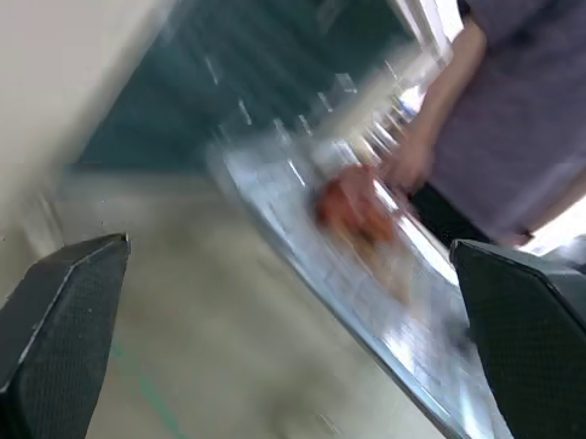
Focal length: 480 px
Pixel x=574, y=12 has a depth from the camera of 0.950 meters.
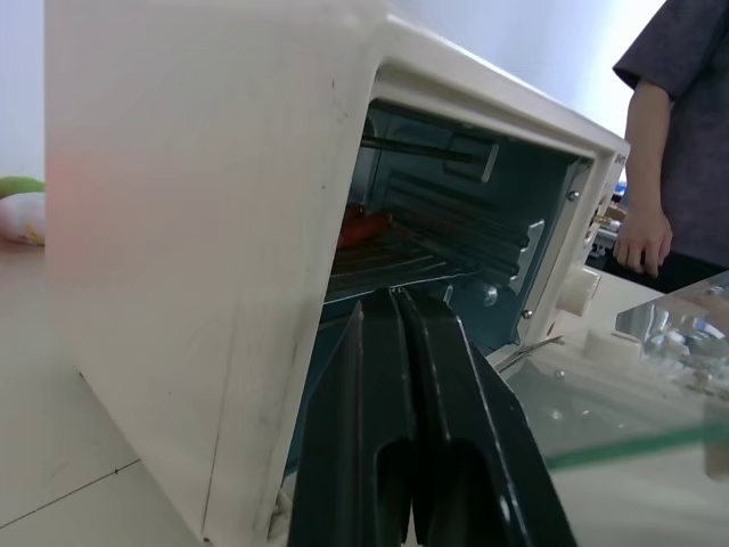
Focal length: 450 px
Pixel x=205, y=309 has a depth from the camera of 0.130 meters.
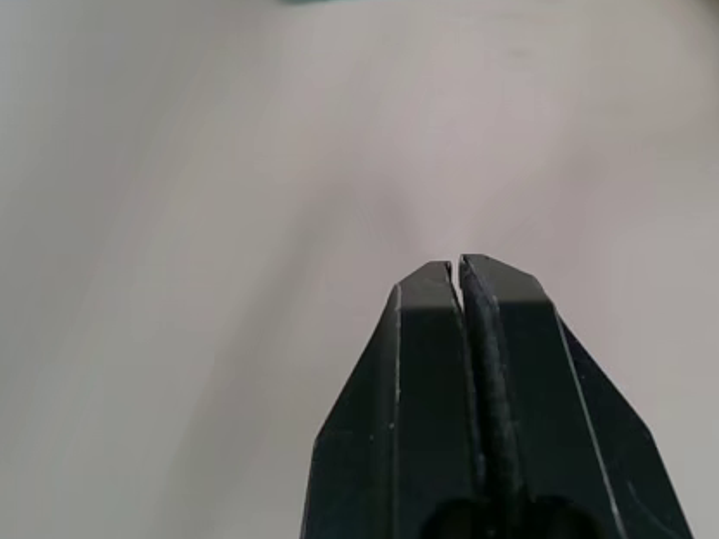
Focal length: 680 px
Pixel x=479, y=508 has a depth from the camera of 0.059 meters.
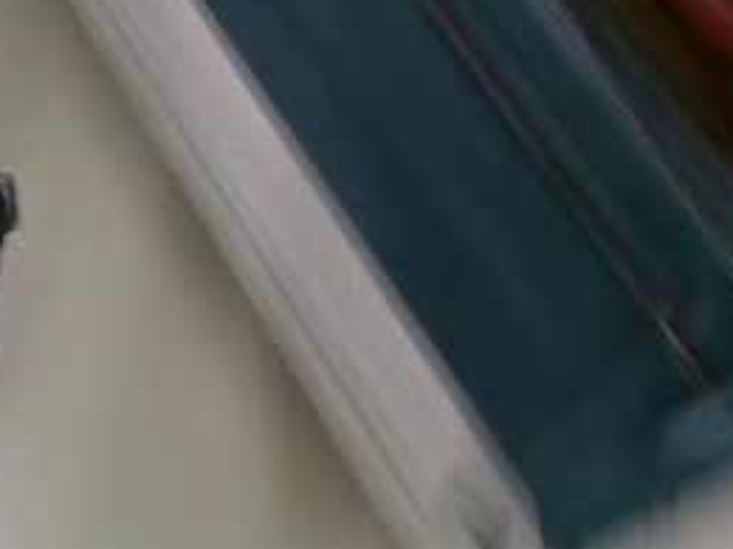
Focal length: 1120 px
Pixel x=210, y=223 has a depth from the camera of 0.264 meters.
